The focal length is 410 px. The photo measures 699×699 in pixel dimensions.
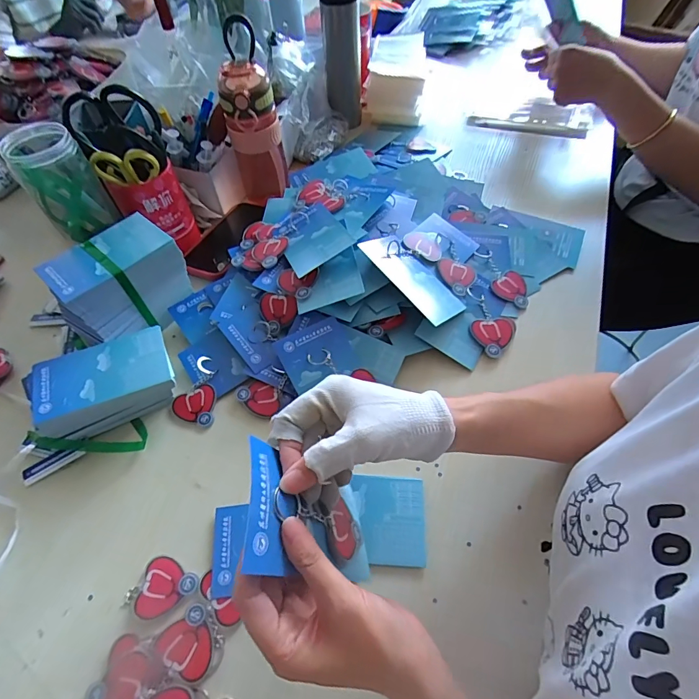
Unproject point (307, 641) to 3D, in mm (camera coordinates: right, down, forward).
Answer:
(-23, 160, 215)

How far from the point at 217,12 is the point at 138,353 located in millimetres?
671

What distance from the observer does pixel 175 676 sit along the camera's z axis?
313mm

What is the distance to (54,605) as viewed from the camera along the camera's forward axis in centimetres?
35.1

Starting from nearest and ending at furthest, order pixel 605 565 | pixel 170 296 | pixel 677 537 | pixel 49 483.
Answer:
1. pixel 677 537
2. pixel 605 565
3. pixel 49 483
4. pixel 170 296

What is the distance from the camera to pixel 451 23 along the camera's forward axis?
4.023 feet

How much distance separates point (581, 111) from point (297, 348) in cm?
76.4

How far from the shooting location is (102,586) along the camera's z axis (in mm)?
357

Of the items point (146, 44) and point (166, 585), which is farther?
point (146, 44)

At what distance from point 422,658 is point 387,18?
1325 millimetres

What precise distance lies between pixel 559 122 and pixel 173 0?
0.751 metres

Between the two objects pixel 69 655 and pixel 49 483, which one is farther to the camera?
pixel 49 483

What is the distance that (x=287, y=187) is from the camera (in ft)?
2.298

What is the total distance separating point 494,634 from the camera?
32.9 centimetres

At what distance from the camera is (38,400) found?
0.408 m

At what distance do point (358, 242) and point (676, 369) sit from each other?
1.098 ft

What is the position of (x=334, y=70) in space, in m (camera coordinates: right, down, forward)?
(-0.028, -0.525, 0.803)

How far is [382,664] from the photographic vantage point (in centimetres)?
21.4

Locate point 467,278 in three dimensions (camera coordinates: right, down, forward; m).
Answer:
(0.153, -0.091, 0.539)

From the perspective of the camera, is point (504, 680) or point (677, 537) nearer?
point (677, 537)

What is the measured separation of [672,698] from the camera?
0.596 ft

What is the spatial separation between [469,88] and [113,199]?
856 millimetres

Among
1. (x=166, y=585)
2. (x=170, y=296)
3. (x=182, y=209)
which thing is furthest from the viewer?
(x=182, y=209)
